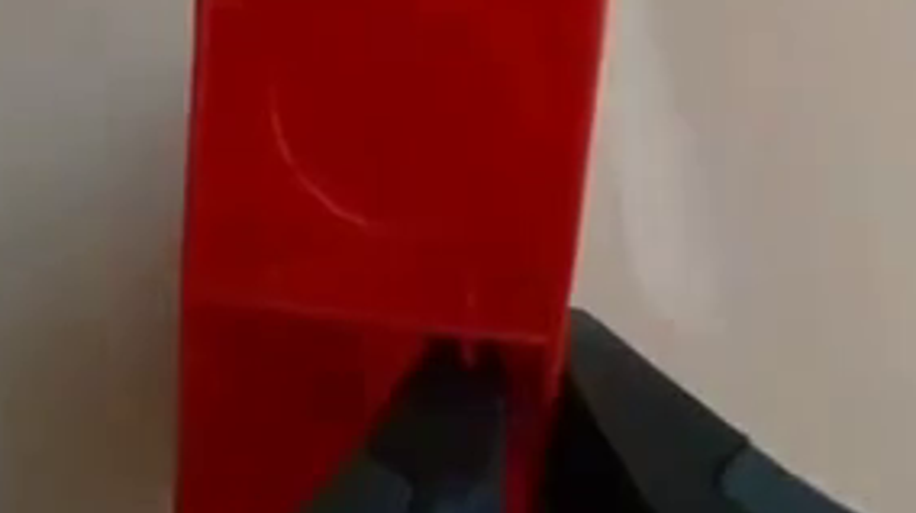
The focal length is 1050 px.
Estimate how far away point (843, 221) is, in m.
0.146
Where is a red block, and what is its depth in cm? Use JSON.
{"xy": [398, 43], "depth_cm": 8.3}
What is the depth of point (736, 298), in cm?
14.0
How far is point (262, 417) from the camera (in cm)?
8.9
